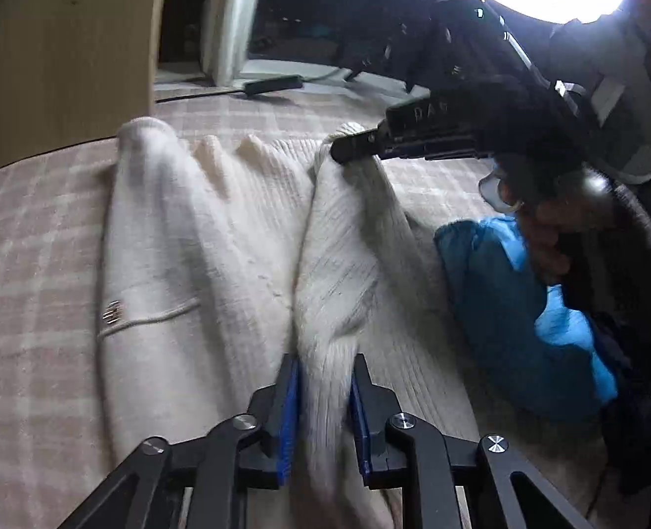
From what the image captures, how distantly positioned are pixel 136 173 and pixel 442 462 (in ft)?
0.675

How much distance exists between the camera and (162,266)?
138 millimetres

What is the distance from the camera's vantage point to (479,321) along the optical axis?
17.1 centimetres

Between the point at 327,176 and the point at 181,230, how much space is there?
10.0 centimetres

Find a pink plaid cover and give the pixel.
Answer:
(7,294)

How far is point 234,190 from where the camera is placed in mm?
186

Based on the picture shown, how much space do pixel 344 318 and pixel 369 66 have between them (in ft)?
1.284

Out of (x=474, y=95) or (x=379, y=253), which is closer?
(x=474, y=95)

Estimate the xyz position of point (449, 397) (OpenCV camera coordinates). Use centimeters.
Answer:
(6.8, 7.1, 14.5)

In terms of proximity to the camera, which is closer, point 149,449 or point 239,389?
point 149,449

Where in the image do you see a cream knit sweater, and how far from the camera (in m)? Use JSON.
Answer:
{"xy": [209, 245], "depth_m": 0.144}

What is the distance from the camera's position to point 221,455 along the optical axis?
63mm

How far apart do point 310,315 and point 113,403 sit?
0.099m

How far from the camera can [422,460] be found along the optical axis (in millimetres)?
62

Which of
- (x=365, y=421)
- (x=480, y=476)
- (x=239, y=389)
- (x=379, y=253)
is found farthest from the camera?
(x=379, y=253)

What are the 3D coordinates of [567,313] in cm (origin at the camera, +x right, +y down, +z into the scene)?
(17.0, 3.1, 16.2)

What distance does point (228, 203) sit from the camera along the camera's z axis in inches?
6.92

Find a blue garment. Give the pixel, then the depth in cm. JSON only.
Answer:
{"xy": [501, 304], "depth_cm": 16.3}

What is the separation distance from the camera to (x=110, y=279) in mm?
126

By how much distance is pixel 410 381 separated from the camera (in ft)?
0.469
